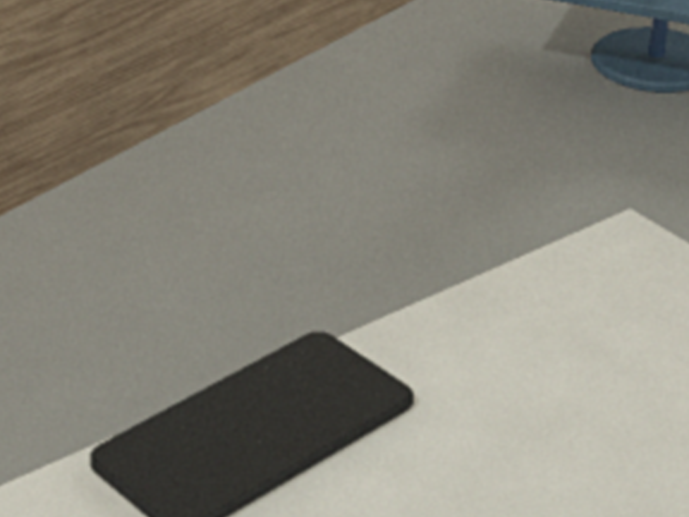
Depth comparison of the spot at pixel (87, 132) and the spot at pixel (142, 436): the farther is the spot at pixel (87, 132).
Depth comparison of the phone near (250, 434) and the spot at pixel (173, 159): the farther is the spot at pixel (173, 159).
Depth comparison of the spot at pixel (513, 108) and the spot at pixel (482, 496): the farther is the spot at pixel (513, 108).
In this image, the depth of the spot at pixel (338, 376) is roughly 34.8in.
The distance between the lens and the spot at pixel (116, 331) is 36.4in.
